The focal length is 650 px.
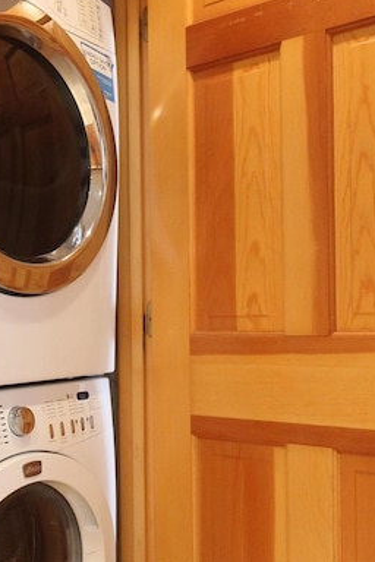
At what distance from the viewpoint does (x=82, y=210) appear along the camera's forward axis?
1.40 meters

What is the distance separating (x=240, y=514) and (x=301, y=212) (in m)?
0.65

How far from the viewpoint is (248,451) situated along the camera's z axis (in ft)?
4.56

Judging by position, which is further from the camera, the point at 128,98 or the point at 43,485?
the point at 128,98

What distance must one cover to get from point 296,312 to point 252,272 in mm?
129

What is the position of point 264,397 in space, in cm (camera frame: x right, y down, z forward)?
(16, 25, 137)

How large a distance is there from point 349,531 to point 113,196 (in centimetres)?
86

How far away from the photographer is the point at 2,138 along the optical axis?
125 cm

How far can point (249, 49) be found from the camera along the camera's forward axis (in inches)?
55.7

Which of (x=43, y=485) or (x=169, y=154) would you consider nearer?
(x=43, y=485)

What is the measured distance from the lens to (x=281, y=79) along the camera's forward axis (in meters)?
1.38

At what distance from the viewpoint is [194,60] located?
148cm

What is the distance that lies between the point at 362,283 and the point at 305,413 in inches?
11.1

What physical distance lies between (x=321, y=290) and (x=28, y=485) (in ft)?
2.24

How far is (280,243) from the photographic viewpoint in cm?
137

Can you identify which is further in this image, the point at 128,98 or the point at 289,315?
the point at 128,98

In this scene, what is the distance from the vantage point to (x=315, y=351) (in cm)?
132

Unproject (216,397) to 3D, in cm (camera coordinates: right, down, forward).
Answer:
(6, 26, 142)

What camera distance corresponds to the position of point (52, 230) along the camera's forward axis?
135 centimetres

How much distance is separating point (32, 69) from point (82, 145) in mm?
186

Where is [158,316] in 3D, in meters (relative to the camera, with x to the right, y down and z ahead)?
(-0.07, 0.09, 1.50)
